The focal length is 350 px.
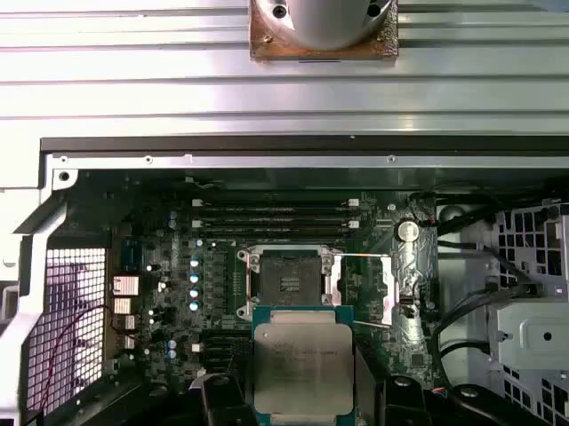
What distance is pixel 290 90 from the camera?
37.3 cm

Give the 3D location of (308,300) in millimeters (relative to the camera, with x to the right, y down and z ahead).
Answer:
(24, 79, 335)

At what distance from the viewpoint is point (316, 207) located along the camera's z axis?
1.127 ft

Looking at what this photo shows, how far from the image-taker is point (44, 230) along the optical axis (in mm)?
215

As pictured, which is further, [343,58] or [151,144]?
[343,58]

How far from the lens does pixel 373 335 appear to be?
336mm

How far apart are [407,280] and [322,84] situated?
8.60 inches

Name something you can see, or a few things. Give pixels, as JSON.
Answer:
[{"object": "cpu cover", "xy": [387, 291]}]

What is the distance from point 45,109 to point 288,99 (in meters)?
0.260

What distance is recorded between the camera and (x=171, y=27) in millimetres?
380

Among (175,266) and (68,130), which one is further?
(68,130)

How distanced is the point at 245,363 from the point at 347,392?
4.8 centimetres

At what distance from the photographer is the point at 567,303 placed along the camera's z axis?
0.257m

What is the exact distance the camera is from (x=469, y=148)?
0.196 metres

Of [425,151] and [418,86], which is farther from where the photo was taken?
[418,86]

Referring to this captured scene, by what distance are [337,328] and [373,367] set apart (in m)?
0.028

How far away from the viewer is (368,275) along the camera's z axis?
1.116 ft

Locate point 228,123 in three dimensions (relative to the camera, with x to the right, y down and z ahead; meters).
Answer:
(-0.056, -0.098, 0.371)
